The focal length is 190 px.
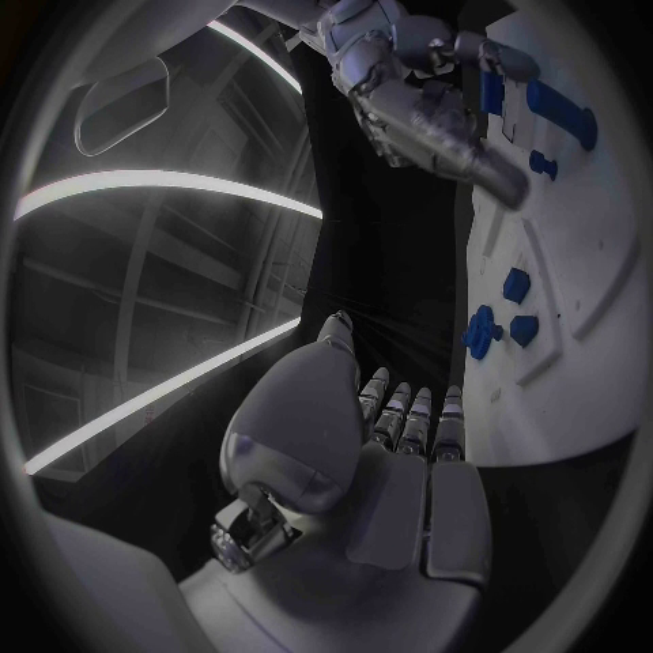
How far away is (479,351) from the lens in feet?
0.53

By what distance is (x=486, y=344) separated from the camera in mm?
153
